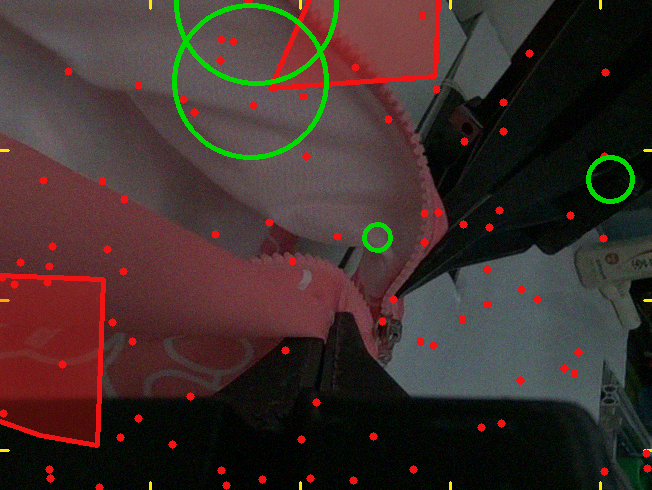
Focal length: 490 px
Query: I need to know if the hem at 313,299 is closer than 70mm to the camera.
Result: No.
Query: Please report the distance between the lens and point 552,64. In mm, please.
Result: 163mm.
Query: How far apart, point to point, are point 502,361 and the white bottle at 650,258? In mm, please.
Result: 317mm.
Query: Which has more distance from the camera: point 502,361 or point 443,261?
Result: Point 502,361.
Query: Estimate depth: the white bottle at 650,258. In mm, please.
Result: 661mm.
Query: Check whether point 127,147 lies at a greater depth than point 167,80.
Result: Yes.
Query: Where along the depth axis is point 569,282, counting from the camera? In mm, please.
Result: 704mm.
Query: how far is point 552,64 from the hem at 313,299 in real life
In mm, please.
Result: 114mm.
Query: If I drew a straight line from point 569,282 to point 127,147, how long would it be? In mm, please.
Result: 647mm.
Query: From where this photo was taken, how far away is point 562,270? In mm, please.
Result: 698mm.
